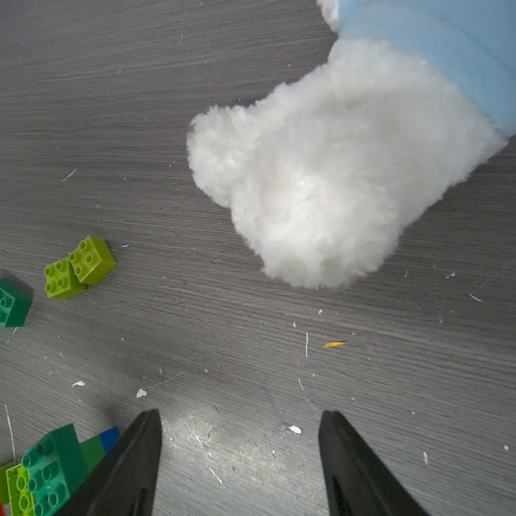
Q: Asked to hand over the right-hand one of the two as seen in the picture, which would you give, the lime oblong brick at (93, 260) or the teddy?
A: The teddy.
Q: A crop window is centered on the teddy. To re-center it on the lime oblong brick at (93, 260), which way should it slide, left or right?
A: Left.
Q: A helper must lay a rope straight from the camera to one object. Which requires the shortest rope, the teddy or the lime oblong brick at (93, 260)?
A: The teddy.
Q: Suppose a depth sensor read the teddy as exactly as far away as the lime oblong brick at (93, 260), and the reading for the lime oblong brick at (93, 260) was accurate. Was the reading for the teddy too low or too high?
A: Too high.
